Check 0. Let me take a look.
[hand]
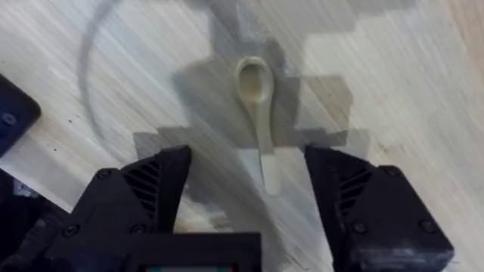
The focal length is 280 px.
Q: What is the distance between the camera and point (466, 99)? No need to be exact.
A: 191 mm
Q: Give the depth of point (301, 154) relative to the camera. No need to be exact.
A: 210 mm
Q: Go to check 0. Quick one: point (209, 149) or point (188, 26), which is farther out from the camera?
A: Point (209, 149)
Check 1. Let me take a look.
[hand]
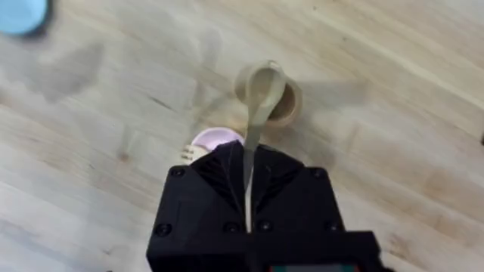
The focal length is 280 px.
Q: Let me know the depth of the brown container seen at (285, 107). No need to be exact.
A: 278 mm
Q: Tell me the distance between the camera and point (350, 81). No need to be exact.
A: 361 mm
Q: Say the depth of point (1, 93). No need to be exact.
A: 349 mm
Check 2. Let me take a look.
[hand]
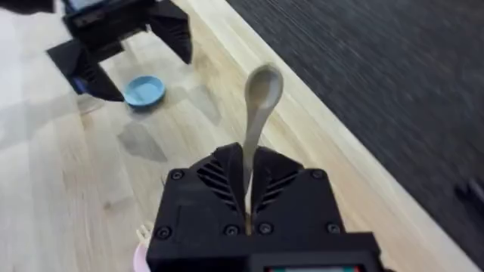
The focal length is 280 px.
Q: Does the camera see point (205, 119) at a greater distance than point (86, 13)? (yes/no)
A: Yes
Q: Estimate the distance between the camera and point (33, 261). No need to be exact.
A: 367 mm
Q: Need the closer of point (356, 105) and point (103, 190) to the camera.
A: Point (103, 190)
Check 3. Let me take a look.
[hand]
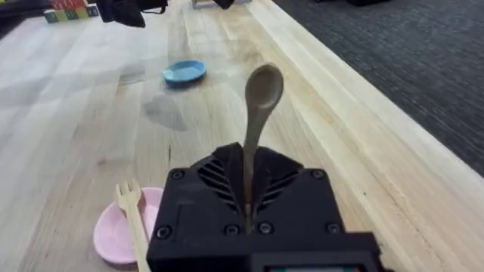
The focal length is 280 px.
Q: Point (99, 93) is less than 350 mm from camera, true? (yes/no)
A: No
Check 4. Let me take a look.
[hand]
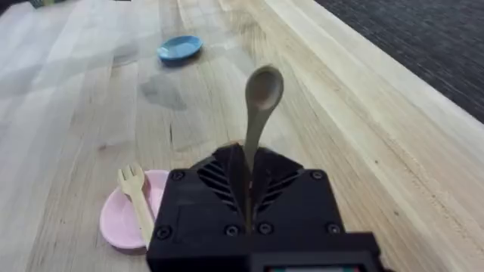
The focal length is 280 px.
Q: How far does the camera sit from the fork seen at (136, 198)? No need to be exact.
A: 258 mm
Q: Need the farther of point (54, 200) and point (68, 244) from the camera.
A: Point (54, 200)
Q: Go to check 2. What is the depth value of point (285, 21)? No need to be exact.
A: 2209 mm
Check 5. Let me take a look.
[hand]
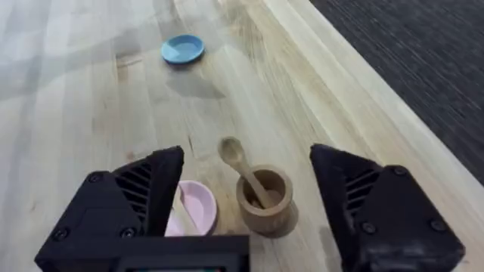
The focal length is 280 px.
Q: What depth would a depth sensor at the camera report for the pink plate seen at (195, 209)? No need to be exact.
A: 333 mm
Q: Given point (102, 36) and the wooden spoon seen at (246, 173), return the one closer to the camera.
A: The wooden spoon seen at (246, 173)
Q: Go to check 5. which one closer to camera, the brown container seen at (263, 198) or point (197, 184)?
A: The brown container seen at (263, 198)
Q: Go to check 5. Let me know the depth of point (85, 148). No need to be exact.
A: 402 mm
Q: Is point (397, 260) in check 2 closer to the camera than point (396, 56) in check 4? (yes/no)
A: Yes
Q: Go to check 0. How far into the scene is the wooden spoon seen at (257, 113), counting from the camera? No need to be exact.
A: 189 mm
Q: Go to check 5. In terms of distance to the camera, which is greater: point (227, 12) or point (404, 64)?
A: Point (404, 64)
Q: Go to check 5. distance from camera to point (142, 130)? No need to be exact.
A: 414 mm
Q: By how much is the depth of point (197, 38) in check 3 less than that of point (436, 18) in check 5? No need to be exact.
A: 1319 mm
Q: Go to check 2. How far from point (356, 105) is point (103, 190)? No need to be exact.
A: 1550 mm
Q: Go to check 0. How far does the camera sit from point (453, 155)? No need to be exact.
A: 212 mm
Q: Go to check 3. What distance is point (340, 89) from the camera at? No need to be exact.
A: 432 mm
